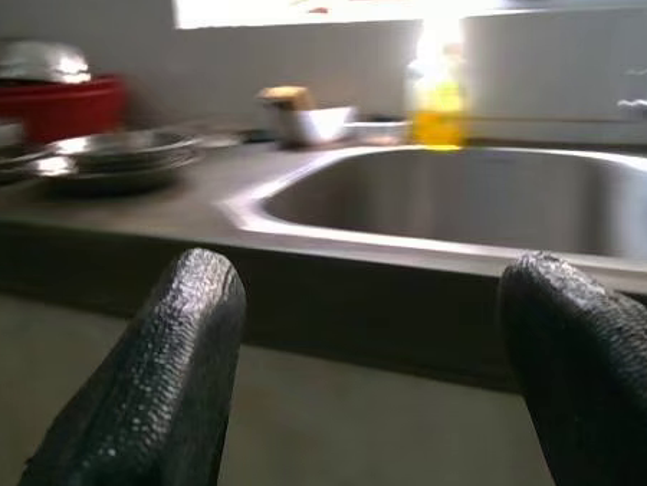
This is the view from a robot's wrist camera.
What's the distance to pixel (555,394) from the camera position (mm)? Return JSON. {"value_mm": 83}
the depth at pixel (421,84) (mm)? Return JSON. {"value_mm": 841}
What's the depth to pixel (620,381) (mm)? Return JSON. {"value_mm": 68}
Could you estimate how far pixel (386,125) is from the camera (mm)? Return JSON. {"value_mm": 861}
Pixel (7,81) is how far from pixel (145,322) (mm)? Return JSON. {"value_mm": 982}
